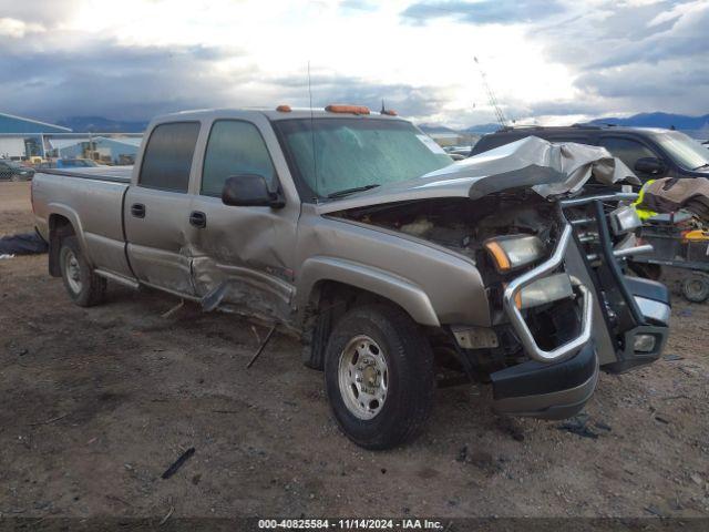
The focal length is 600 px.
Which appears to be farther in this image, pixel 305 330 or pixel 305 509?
pixel 305 330

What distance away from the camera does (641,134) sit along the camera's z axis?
8156mm

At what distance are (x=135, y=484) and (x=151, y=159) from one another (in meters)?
2.98

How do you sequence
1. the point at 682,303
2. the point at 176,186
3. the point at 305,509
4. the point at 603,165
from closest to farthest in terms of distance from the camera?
1. the point at 305,509
2. the point at 603,165
3. the point at 176,186
4. the point at 682,303

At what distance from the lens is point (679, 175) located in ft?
25.4

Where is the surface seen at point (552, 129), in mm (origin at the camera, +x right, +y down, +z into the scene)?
(2884, -1995, 8766)

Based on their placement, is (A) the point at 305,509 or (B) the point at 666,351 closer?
(A) the point at 305,509

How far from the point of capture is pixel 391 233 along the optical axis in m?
3.29

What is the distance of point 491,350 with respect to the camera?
10.1 feet

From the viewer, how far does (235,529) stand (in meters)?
2.83

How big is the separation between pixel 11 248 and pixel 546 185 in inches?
375

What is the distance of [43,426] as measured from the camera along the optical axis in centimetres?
385

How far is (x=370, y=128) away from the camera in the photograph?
4555mm

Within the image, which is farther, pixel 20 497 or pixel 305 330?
pixel 305 330

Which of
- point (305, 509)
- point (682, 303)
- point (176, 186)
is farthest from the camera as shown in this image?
point (682, 303)

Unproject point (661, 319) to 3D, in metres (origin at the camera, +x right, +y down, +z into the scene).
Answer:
(1.83, 0.32, 3.57)

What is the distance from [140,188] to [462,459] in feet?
11.6

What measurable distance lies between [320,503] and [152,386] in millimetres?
1993

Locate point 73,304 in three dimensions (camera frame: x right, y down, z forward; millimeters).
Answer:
(-3154, 429, 6750)

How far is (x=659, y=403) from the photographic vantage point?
4.08 meters

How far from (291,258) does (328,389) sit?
0.85m

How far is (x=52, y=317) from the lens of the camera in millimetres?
6258

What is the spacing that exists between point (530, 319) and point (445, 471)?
37.2 inches
